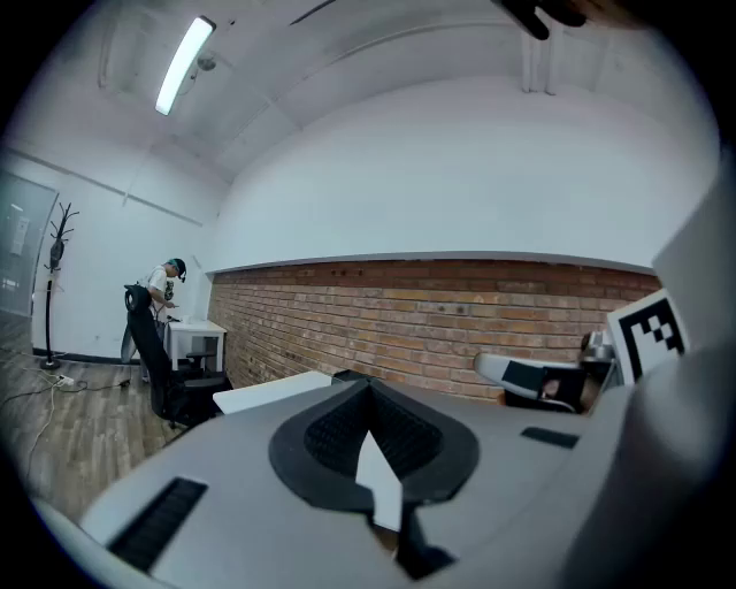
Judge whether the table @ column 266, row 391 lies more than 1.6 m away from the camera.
nope
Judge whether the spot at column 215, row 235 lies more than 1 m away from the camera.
yep
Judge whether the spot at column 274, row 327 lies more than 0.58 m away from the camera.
yep
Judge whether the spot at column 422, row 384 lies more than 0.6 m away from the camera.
yep
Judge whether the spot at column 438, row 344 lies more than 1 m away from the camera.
nope
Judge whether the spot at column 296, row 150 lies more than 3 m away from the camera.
nope
